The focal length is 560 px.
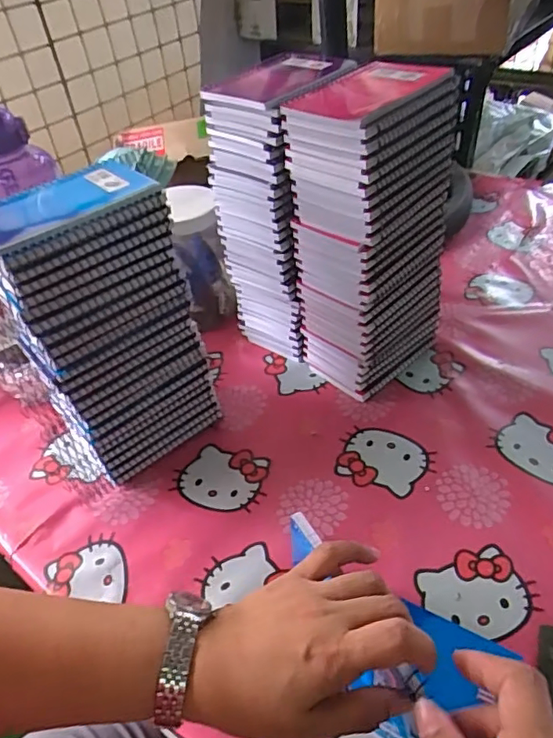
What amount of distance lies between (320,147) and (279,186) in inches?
2.75

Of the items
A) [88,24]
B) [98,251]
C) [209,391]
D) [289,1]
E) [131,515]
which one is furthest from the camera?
[289,1]

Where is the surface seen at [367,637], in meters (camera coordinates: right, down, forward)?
(0.047, 0.137, 0.284)

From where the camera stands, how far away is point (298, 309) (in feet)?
1.978

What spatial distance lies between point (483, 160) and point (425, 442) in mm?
766

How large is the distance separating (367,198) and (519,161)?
901 millimetres

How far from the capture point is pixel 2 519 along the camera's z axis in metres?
0.531

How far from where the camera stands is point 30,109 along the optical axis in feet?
2.925

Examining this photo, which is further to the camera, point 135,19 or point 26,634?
point 135,19

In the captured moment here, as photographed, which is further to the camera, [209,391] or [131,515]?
[209,391]

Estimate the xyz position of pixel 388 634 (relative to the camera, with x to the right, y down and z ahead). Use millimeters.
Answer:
(56, 134, 281)

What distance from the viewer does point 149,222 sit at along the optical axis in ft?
1.426

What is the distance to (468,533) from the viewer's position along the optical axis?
46.9cm

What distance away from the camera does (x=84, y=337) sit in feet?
1.460

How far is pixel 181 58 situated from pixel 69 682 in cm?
111.0

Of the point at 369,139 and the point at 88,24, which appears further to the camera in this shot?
the point at 88,24

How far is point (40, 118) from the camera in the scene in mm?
902

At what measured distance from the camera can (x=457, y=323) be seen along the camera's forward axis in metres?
0.664

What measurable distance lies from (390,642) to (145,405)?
1.040 ft

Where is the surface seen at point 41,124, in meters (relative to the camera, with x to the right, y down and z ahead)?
(-0.385, -0.401, 0.912)

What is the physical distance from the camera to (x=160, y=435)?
548mm

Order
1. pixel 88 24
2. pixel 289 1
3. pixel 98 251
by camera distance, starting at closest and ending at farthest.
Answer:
pixel 98 251
pixel 88 24
pixel 289 1

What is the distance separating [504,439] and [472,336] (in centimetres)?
15.7
